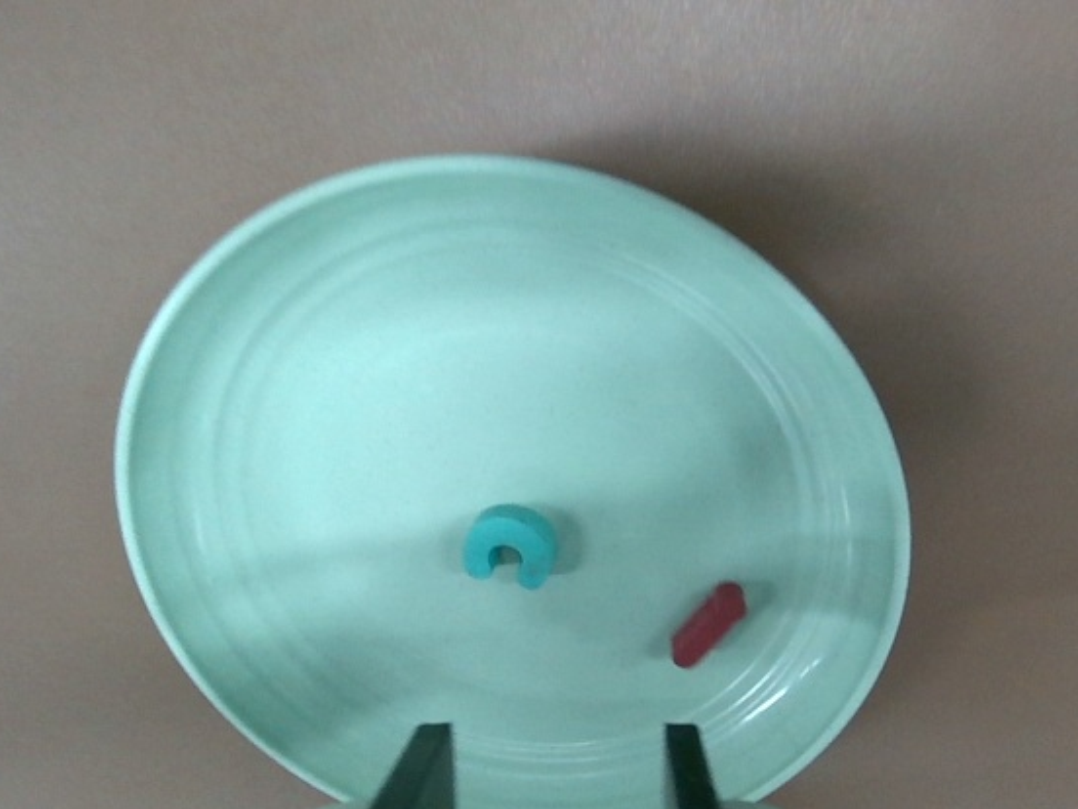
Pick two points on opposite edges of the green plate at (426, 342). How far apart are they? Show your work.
Actual span: about 19.2 cm
Opposite edges: (133, 364), (890, 637)
Apparent span = sqrt((890 - 133)^2 + (637 - 364)^2) = 805 px
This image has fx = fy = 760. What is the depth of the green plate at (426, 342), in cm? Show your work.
Distance = focal length * actual span / apparent span = 760 * 19.2 / 805 = 18.1 cm
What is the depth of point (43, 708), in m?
0.26
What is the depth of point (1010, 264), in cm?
17.2
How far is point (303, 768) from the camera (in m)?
0.22
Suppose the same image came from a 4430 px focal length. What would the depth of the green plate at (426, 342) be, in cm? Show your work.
Distance = focal length * actual span / apparent span = 4430 * 19.2 / 805 = 105.7 cm
